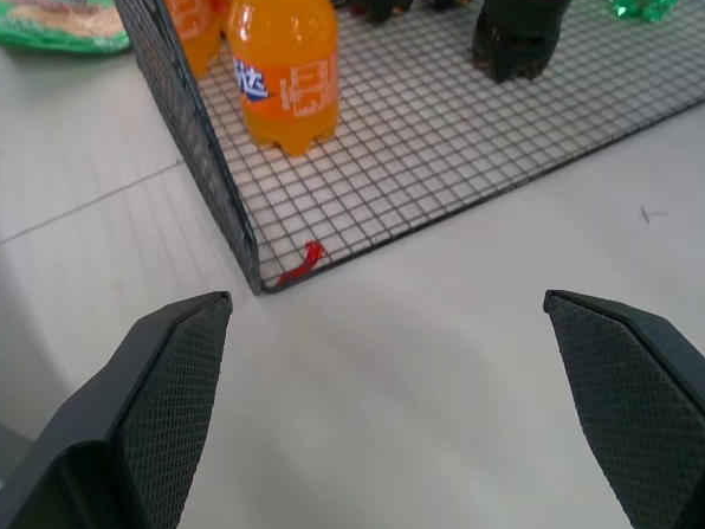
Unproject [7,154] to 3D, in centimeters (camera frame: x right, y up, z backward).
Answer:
(-22.9, 7.3, -30.0)

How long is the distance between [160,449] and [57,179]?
28.1 centimetres

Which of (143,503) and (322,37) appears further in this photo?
(322,37)

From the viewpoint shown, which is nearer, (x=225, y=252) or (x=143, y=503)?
(x=143, y=503)

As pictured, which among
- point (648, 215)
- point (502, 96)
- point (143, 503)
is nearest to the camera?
point (143, 503)

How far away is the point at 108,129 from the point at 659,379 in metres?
0.34

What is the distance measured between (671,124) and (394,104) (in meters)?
0.19

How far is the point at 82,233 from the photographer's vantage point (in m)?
0.26

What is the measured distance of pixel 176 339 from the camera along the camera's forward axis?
0.250 feet

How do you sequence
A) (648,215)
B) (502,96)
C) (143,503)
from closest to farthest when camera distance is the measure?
(143,503) < (648,215) < (502,96)

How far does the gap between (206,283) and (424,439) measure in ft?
0.43

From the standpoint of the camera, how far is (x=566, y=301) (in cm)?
9.8

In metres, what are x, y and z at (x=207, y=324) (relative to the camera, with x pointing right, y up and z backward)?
(-0.029, -0.012, -0.092)

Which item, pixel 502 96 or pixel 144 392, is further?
pixel 502 96

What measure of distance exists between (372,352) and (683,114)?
28.5cm

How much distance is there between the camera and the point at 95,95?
1.110ft

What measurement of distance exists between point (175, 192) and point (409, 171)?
0.14m

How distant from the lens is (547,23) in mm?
307

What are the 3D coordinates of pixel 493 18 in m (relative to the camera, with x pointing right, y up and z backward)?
(0.098, 0.170, -0.318)

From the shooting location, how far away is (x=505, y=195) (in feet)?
0.89

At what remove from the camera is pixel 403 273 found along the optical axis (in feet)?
0.78

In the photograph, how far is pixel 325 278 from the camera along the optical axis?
237 mm

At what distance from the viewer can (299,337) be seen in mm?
216
